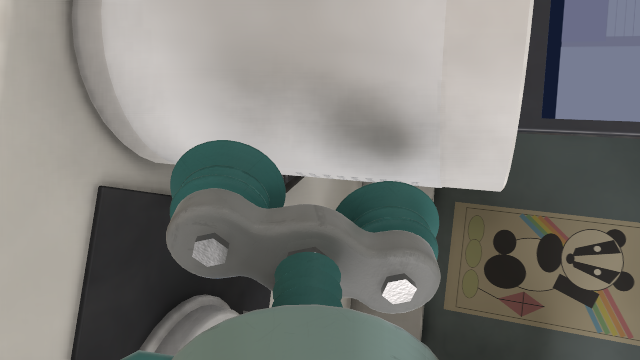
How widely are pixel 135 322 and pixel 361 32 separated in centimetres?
17.7

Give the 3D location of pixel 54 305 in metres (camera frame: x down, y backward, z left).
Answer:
(0.050, -0.180, 0.107)

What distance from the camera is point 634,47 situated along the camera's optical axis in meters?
0.406

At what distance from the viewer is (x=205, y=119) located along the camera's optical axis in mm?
172

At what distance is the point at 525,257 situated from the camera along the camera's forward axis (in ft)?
2.006

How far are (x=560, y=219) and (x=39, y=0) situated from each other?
2.035ft

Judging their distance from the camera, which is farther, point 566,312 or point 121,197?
point 566,312

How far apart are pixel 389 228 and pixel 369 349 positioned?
5.9 cm

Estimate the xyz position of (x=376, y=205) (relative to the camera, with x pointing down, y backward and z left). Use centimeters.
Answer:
(0.7, -12.8, -1.6)

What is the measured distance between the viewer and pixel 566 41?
42.4cm

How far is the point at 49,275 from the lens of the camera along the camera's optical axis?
6.97 inches

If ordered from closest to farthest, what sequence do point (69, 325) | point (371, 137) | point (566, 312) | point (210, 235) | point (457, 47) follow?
1. point (210, 235)
2. point (457, 47)
3. point (371, 137)
4. point (69, 325)
5. point (566, 312)

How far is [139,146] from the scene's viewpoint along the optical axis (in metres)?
0.201

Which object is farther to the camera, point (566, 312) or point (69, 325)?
point (566, 312)

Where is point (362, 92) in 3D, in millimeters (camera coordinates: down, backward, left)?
(-28, -145, -14)

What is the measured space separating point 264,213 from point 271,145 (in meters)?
0.066

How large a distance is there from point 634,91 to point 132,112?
42.5 centimetres

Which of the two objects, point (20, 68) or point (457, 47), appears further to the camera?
point (20, 68)

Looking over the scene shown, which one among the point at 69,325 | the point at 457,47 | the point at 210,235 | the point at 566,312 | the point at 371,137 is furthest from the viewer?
the point at 566,312

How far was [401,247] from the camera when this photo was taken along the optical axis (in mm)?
111

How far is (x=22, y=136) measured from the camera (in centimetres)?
16.2

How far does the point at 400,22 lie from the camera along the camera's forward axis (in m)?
0.134

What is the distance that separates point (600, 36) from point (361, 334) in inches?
18.09
